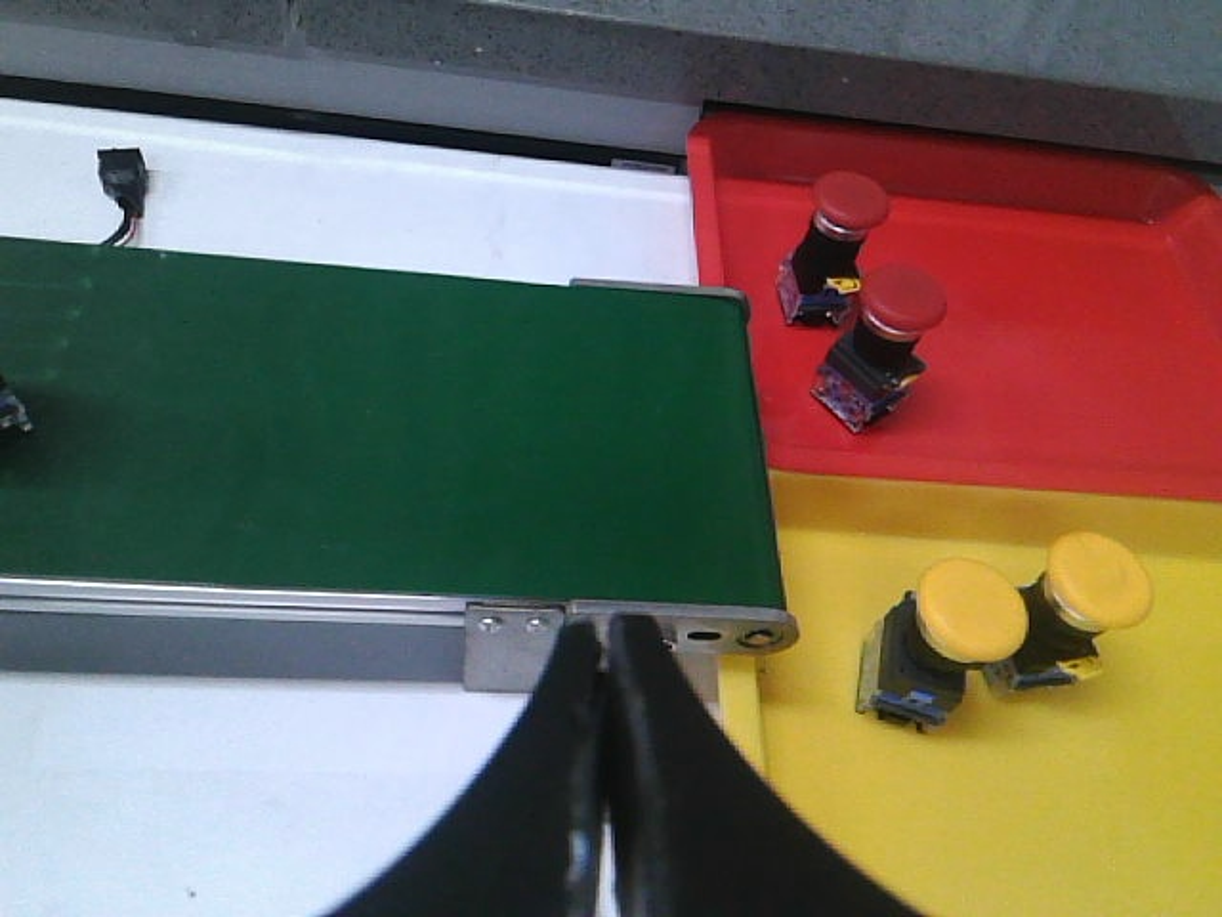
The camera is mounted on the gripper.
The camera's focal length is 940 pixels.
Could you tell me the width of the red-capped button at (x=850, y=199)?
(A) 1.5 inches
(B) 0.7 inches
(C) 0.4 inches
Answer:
(A) 1.5 inches
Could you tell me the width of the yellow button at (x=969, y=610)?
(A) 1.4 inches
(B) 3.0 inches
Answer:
(A) 1.4 inches
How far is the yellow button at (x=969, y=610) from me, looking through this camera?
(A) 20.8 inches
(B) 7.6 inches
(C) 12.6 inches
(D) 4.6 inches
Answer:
(C) 12.6 inches
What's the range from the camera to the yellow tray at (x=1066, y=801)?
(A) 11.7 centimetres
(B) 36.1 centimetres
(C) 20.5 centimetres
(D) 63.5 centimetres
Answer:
(B) 36.1 centimetres
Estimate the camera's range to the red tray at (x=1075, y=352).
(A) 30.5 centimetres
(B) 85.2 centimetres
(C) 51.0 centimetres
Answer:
(C) 51.0 centimetres
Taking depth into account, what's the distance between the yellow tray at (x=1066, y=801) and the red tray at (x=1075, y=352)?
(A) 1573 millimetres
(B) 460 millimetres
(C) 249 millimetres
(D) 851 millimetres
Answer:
(C) 249 millimetres
